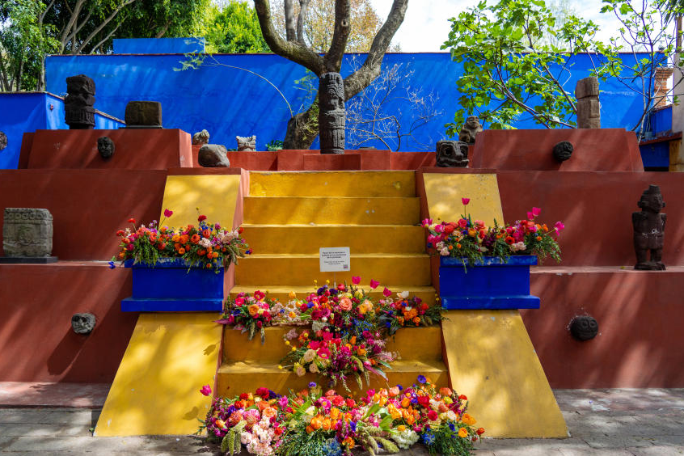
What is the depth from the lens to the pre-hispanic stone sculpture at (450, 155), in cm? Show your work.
Edges: (435, 153), (468, 153)
Real size across the line of sight: about 29.2 cm
Size in the image = 468 - 435 = 33 px
Focal length: about 510 px
Distance = focal length * real size / size in the image = 510 * 29.2 / 33 = 451.3 cm
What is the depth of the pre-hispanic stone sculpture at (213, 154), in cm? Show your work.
Edges: (197, 161), (229, 161)
Real size across the line of sight: about 29.0 cm
Size in the image = 229 - 197 = 32 px
Distance = focal length * real size / size in the image = 510 * 29.0 / 32 = 462.2 cm
